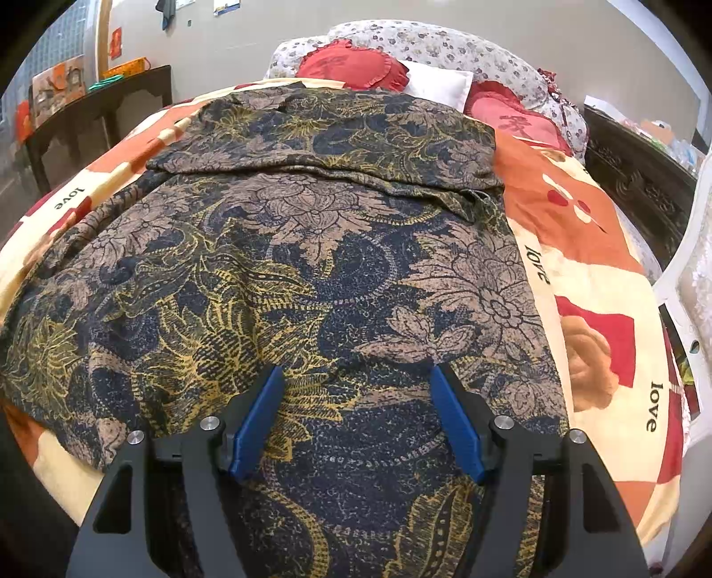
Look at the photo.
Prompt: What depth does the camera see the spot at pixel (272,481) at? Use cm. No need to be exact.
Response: Somewhere near 7 cm.

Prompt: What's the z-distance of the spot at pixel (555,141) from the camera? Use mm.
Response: Estimated at 612 mm.

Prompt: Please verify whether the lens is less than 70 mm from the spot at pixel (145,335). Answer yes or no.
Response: no

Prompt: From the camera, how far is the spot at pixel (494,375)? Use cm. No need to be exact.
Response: Close to 12 cm.

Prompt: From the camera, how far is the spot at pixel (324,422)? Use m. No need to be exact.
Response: I'd say 0.10 m.

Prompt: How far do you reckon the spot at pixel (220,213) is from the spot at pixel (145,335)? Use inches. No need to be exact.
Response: approx 4 in

